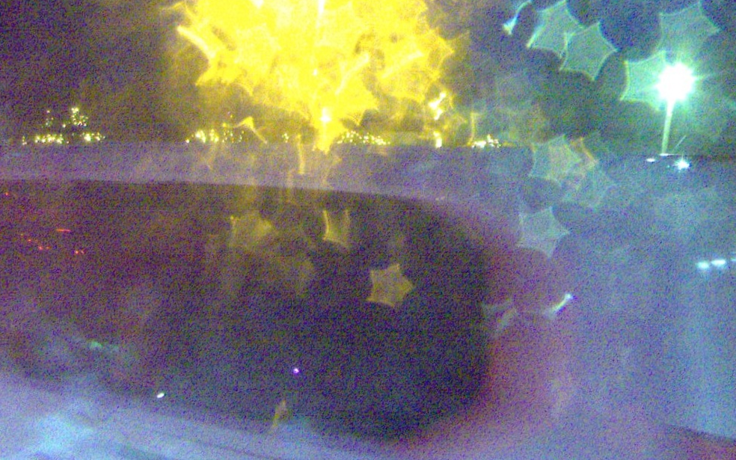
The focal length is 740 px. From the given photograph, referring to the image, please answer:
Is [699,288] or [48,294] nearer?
[699,288]

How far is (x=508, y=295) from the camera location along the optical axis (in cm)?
137

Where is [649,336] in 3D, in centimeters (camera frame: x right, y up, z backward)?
(43, -16, -118)

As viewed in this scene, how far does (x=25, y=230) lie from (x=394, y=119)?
3.57ft

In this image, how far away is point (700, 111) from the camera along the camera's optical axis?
130cm

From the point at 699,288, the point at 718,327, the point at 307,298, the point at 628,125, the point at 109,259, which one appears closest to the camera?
the point at 718,327

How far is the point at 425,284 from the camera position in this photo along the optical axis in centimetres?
140

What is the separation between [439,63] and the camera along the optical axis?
57.8 inches

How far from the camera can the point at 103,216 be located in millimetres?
1818

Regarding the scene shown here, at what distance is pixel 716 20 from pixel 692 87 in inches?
5.6

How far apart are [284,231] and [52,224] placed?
732 mm

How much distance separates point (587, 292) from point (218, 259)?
0.78 metres

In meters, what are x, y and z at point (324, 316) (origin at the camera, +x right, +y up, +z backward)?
(-0.10, -0.19, -1.69)

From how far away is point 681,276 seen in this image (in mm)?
1161

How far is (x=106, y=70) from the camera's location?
1.90 meters

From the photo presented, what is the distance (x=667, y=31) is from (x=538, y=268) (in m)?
0.42

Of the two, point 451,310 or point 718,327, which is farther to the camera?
point 451,310

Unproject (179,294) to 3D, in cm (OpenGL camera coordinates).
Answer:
(-42, -14, -161)

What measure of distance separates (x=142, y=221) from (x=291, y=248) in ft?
1.50

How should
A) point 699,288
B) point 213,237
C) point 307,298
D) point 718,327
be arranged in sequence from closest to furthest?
point 718,327 → point 699,288 → point 307,298 → point 213,237

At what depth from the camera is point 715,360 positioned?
1139 millimetres

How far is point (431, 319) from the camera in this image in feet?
4.52

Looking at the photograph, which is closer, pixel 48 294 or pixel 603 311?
pixel 603 311
